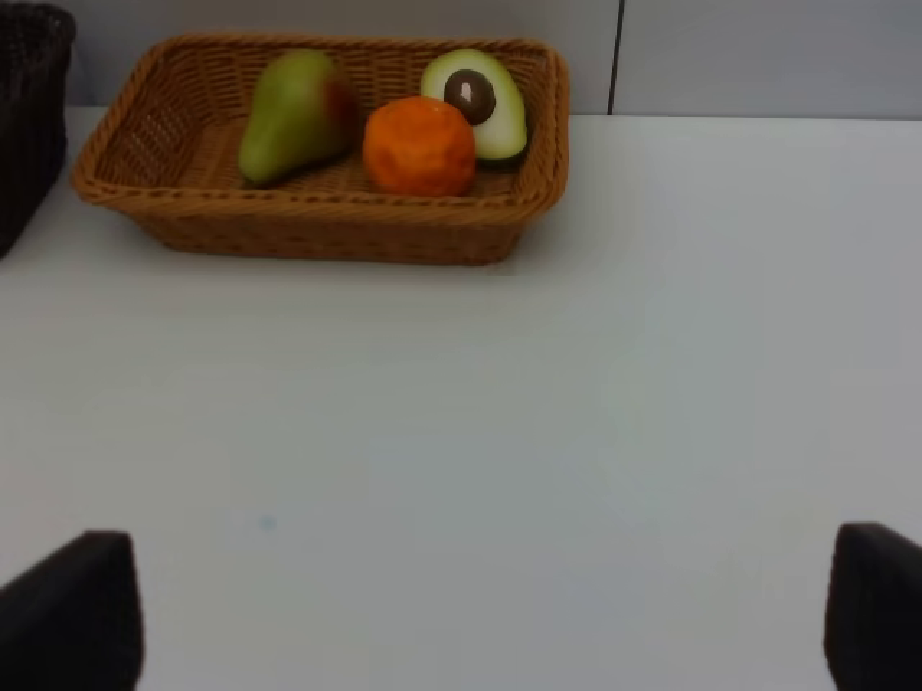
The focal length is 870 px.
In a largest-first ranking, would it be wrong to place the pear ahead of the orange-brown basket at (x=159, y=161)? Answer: yes
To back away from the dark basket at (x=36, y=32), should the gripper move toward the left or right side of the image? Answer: right
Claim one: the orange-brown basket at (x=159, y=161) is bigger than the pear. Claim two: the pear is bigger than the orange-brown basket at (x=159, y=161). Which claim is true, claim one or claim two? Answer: claim one
